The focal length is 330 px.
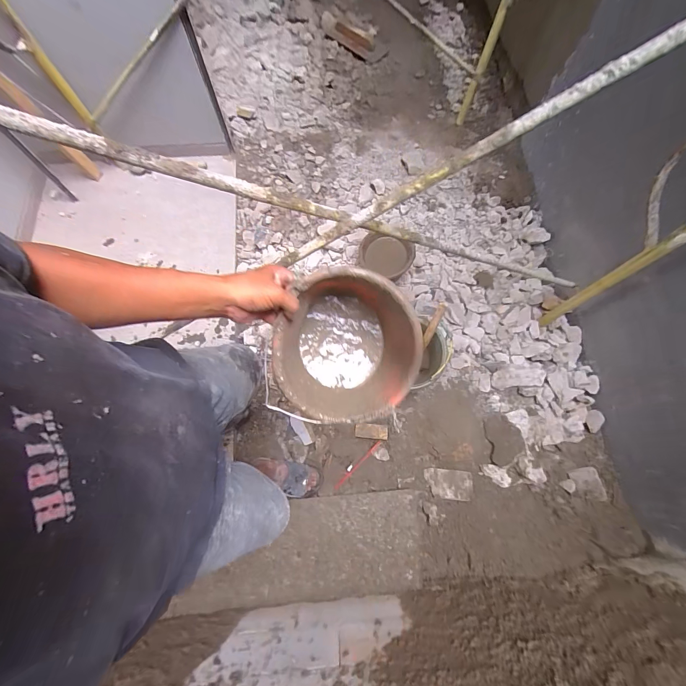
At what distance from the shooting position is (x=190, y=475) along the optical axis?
367 mm

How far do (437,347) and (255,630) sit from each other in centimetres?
107.8

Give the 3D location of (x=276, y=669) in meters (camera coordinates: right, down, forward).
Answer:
(-0.158, 0.778, 0.790)

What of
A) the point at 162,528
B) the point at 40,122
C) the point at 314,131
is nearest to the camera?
the point at 162,528

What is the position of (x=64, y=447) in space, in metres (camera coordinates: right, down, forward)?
(-0.183, 0.069, 0.219)

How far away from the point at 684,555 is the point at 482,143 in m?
1.51

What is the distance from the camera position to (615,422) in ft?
4.38

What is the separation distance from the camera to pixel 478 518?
49.82 inches

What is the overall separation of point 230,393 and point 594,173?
1.93m

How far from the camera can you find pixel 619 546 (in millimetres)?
1222

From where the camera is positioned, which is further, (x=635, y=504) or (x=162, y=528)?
(x=635, y=504)

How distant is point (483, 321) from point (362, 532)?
3.346 ft

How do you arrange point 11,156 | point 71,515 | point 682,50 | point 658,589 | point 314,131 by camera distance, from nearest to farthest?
point 71,515, point 658,589, point 682,50, point 11,156, point 314,131

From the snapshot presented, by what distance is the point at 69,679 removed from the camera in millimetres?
192

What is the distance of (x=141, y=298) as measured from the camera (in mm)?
414

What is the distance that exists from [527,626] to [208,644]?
86.9 cm

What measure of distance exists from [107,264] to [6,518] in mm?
309

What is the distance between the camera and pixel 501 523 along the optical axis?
1.26 m

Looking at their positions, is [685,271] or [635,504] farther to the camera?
[635,504]

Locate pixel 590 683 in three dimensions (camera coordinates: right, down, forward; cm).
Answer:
(48.5, 66.9, 65.1)

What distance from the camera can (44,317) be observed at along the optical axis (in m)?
0.24

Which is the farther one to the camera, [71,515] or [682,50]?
[682,50]

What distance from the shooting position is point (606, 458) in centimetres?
138.1
